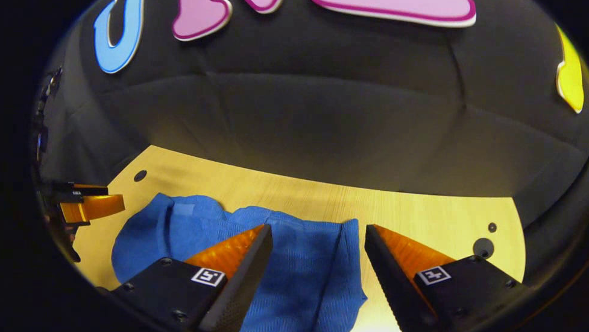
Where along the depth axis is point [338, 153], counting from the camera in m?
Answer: 0.285 metres
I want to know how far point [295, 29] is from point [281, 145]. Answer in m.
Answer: 0.200 metres
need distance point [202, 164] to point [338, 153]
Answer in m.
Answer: 0.340 metres
